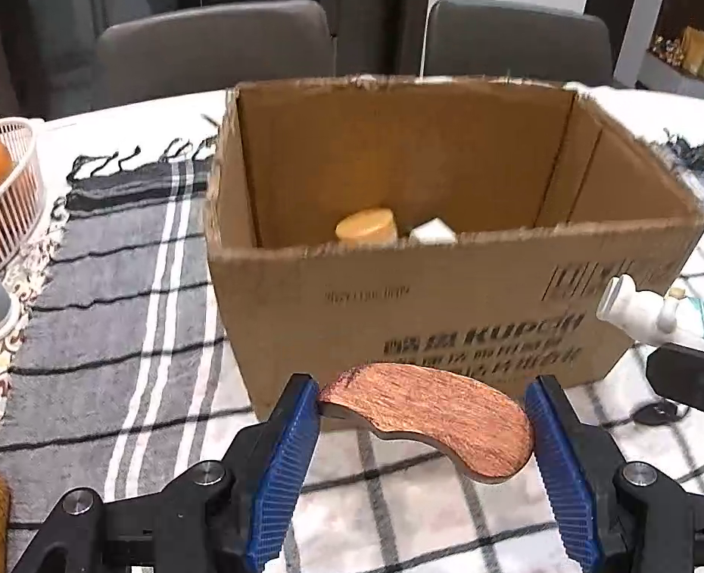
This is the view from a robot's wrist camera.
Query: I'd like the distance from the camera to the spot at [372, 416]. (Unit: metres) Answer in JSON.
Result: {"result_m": 0.111}
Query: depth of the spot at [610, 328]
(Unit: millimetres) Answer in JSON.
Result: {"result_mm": 225}
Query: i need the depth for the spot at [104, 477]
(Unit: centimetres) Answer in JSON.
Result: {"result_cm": 24.2}
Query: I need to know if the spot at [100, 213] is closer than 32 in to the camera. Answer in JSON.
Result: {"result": true}
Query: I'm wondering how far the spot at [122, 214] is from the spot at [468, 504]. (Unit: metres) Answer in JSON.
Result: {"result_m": 0.385}
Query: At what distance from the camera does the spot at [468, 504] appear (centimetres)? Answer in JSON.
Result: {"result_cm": 23.5}
